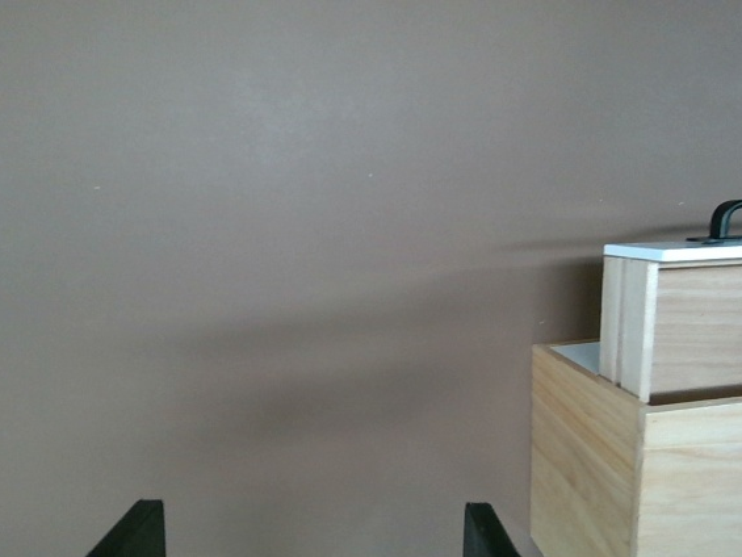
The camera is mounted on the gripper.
to get to the drawer @ [699, 323], which way does the gripper go and how far on each axis
[A] right 12.8 inches, then down 1.3 inches, then forward 11.5 inches
[B] left 12.8 inches, then down 1.3 inches, then forward 11.5 inches
[C] right 12.8 inches, then up 1.3 inches, then forward 11.5 inches
[D] left 12.8 inches, then up 1.3 inches, then forward 11.5 inches
[C] right 12.8 inches, then up 1.3 inches, then forward 11.5 inches
